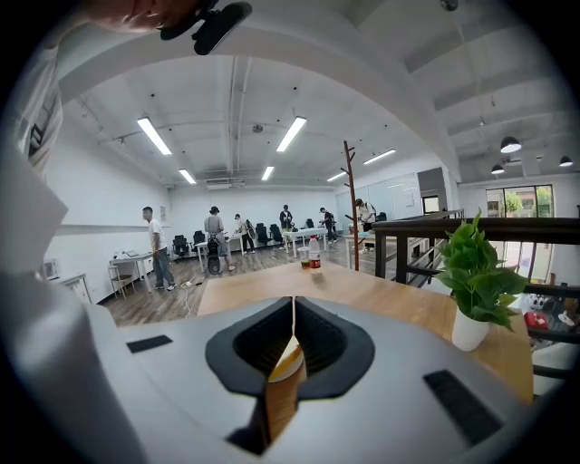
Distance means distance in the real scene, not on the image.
[request] What distance is there between point column 263, row 209 and point column 284, row 266? No need to be exact.
[reply] About 17 feet apart.
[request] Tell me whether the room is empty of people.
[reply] No, several people are standing in the room.
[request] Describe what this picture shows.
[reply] A wide-angle view over a gripper shows a wooden table with a potted plant in a bright, white-walled room where several people stand near desks and chairs.
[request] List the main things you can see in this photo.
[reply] A gripper, a wooden table, a leafy plant in a white pot, a small container with a red label, a coat-rack-like wooden stand, a dark railing, desks, office chairs and several people are in view.
[request] Need to know the nearer one: point column 247, row 286 or point column 366, row 145.
[reply] Point column 247, row 286, it seems.
[request] What is the direct line distance between point column 263, row 279 and the point at column 314, row 254? No need to be exact.
[reply] That's roughly 1 foot.
[request] Would point column 263, row 209 be farther from the viewpoint than the point at column 314, row 254?
[reply] yep
